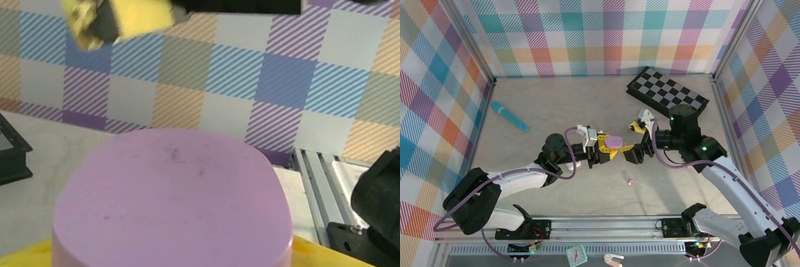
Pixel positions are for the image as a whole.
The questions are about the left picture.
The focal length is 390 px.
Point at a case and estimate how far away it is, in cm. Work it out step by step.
Location: (174, 225)
Opposite edges: (53, 237), (291, 237)
Apparent size = 291 - 53 = 238 px
Real size ~ 3.5 cm
Depth = focal length * real size / apparent size = 390 * 3.5 / 238 = 5.7 cm
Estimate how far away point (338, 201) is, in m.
0.566
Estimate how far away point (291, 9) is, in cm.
16.2
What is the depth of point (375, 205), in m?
0.355
